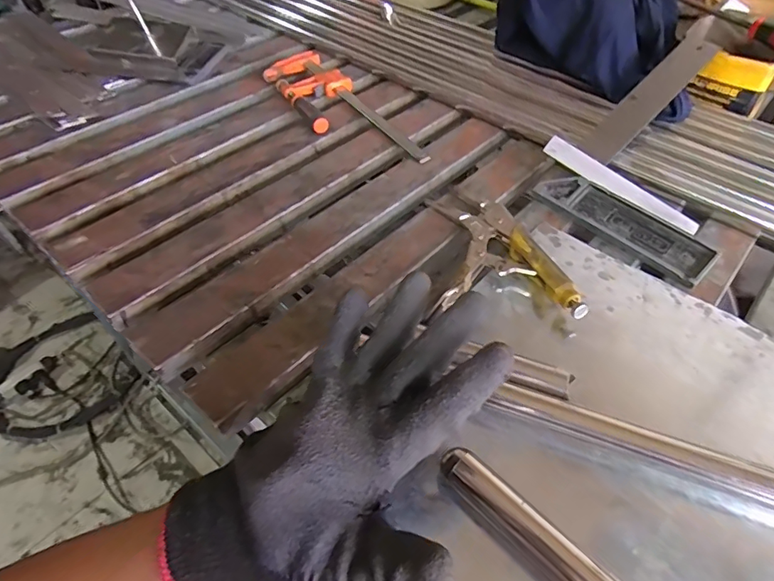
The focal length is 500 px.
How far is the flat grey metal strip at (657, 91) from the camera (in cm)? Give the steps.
Endpoints: (591, 156), (708, 41)
Actual size ~ 18.5 cm
Apparent size = sqrt((708 - 591)**2 + (156 - 41)**2) = 164 px
Distance = focal length * actual size / apparent size = 500 * 18.5 / 164 = 56.4 cm
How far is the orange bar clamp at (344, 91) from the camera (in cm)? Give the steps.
Endpoints: (305, 51), (420, 162)
Actual size ~ 20.3 cm
Apparent size = sqrt((420 - 305)**2 + (162 - 51)**2) = 160 px
Distance = focal length * actual size / apparent size = 500 * 20.3 / 160 = 63.4 cm
